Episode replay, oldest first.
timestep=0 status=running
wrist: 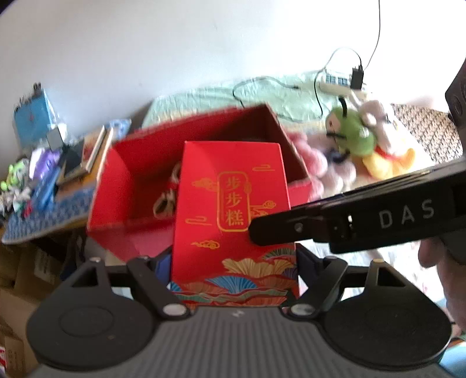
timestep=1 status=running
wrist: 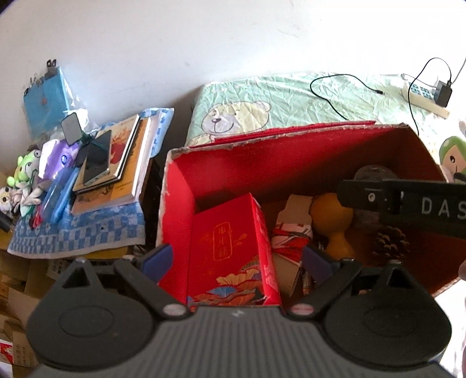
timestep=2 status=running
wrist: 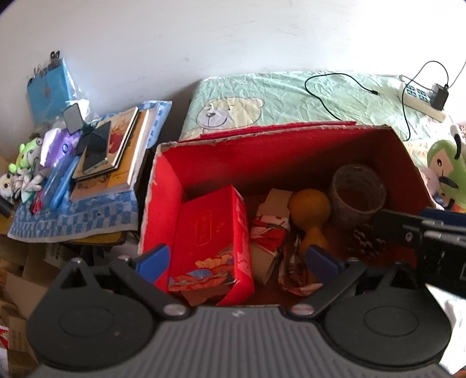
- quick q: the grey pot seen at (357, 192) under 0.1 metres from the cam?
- no
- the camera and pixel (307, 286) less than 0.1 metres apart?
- no
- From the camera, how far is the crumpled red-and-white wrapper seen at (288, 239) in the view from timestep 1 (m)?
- 0.239 metres
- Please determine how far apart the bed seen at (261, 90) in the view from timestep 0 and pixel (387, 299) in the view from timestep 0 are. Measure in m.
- 0.658 metres
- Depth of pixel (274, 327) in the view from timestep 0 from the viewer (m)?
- 0.052 metres
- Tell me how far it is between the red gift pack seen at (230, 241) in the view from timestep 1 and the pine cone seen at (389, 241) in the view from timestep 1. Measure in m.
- 0.195 metres
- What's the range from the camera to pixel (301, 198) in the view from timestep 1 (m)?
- 0.265 metres
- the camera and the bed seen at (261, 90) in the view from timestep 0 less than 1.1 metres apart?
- yes
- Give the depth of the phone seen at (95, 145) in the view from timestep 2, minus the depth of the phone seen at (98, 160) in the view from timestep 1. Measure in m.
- 0.088 metres
